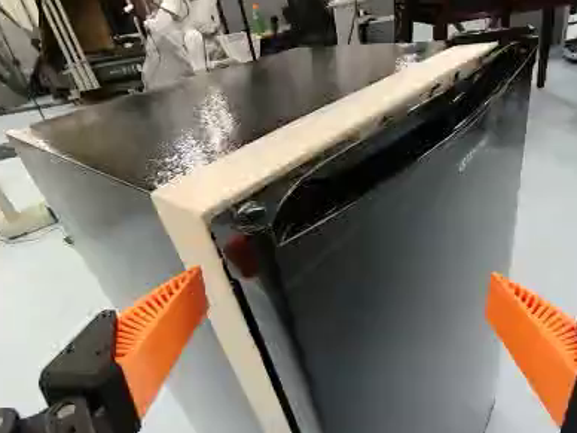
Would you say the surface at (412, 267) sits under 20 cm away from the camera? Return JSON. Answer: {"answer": false}
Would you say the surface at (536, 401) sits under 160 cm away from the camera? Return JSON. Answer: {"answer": true}
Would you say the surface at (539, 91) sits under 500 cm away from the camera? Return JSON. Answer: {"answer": true}
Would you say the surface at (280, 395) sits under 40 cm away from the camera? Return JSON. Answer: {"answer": true}
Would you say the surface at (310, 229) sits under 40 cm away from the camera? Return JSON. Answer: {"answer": true}
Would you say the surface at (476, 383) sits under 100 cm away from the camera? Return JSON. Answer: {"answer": true}
